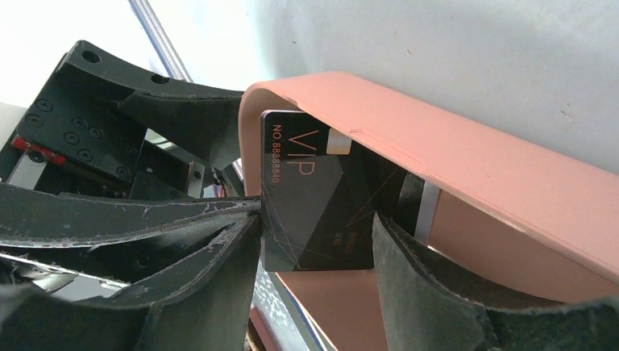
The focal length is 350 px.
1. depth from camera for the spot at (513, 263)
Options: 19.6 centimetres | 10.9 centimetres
10.9 centimetres
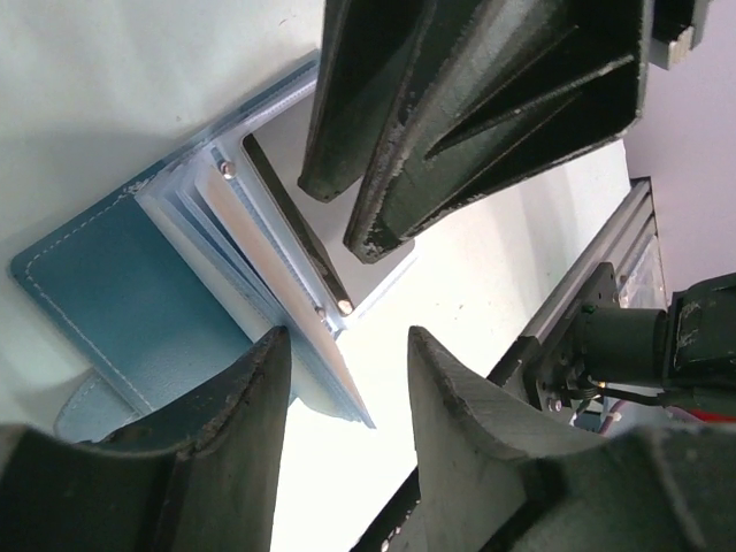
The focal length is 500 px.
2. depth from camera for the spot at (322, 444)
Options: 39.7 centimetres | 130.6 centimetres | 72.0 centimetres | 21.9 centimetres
21.9 centimetres
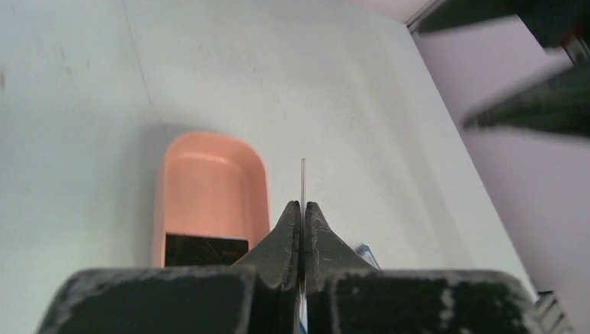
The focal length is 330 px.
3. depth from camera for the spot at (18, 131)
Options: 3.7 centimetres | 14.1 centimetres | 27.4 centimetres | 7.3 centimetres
27.4 centimetres
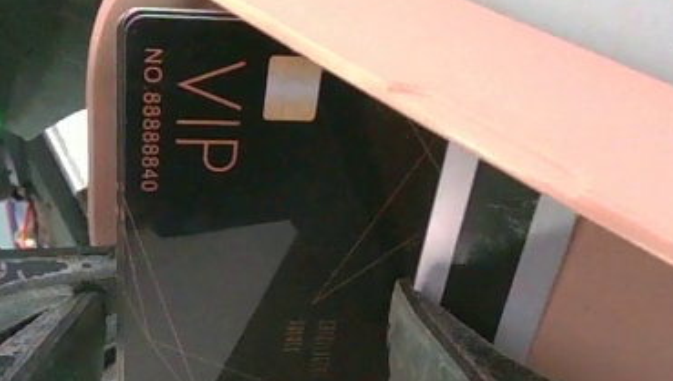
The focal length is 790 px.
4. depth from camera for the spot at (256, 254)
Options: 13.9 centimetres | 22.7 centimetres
13.9 centimetres
